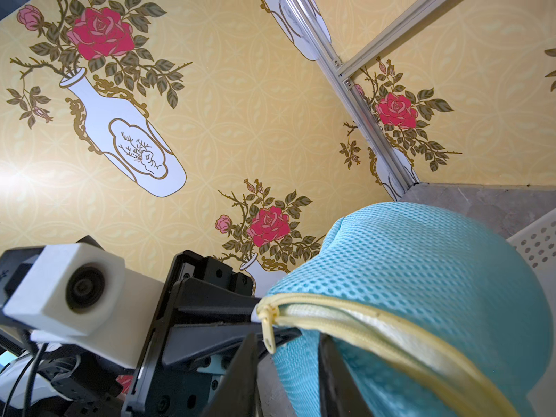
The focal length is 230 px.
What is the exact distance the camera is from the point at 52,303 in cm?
9.9

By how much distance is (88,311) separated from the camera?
4.49 inches

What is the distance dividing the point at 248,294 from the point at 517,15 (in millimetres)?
534

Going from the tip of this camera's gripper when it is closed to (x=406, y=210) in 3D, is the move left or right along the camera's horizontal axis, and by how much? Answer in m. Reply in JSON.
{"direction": "right", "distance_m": 0.075}

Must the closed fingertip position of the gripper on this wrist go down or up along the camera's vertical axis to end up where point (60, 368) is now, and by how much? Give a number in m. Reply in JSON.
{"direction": "down", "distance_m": 0.108}

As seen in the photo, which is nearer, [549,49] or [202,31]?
[549,49]

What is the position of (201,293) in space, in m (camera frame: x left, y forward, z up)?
(0.050, 0.155, -0.052)

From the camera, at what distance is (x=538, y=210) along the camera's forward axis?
430 mm

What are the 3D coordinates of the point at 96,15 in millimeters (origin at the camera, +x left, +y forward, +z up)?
(409, 537, 403)

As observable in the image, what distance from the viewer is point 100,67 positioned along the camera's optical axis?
21.65 inches

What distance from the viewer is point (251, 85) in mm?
650

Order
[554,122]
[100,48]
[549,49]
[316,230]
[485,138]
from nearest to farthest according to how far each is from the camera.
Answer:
[549,49], [554,122], [485,138], [100,48], [316,230]

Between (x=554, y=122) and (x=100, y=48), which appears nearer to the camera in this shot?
(x=554, y=122)

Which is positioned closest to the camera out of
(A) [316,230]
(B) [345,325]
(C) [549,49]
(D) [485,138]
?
(B) [345,325]

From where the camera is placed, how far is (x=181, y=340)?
5.53 inches

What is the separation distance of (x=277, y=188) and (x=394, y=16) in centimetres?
45.4

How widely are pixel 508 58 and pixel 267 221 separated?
1.942 ft

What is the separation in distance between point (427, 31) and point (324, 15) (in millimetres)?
281

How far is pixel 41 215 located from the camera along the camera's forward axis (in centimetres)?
54.8

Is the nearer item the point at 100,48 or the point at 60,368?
the point at 60,368

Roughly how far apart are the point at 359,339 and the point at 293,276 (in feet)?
0.148

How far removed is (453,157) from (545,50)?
0.266 meters

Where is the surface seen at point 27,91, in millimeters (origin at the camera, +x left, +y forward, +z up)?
(538, 517, 235)

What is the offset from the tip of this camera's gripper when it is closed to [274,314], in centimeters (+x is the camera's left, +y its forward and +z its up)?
(0.4, 1.0, 0.7)

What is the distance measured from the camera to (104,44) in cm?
54.7

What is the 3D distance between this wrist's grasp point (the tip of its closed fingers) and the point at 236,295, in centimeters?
6.1

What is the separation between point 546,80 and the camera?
363 mm
